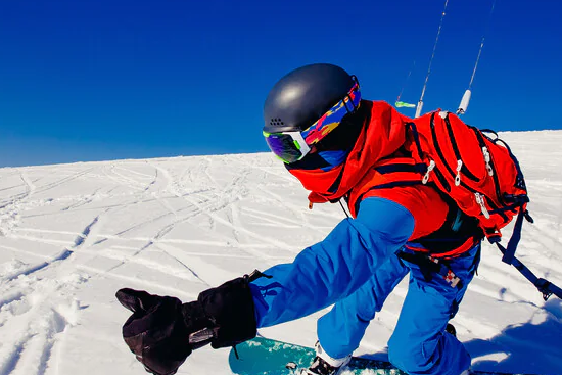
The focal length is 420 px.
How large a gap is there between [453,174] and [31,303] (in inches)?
161

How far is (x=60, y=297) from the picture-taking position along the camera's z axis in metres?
4.35

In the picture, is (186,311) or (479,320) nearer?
(186,311)

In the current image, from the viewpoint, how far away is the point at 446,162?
1846 millimetres

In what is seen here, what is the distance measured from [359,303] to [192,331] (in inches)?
58.0

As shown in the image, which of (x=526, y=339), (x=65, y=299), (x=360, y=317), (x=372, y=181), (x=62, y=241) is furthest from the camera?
(x=62, y=241)

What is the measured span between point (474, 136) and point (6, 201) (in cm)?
1153

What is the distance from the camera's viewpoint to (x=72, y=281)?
487 cm

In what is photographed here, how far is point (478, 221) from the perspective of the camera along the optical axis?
2.14 m

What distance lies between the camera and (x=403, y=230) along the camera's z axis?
1509 millimetres

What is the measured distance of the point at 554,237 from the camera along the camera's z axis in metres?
5.32

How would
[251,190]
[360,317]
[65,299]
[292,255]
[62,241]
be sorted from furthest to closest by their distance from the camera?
[251,190] → [62,241] → [292,255] → [65,299] → [360,317]

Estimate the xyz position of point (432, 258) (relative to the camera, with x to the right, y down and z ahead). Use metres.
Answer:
(0.84, 0.38, 2.28)

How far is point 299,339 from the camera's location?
344 centimetres

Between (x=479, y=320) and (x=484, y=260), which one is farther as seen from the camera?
(x=484, y=260)

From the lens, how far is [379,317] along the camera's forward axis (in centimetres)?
372

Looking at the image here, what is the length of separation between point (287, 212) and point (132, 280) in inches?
153

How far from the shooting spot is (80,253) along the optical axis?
20.0 feet

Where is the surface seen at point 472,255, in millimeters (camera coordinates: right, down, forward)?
(1088, 384, 2327)

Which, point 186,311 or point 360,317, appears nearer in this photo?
point 186,311

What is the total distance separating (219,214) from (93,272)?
336 cm

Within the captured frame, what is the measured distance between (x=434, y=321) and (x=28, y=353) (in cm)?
284

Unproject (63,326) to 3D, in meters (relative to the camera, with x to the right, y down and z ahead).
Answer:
(-1.78, 1.14, 3.75)
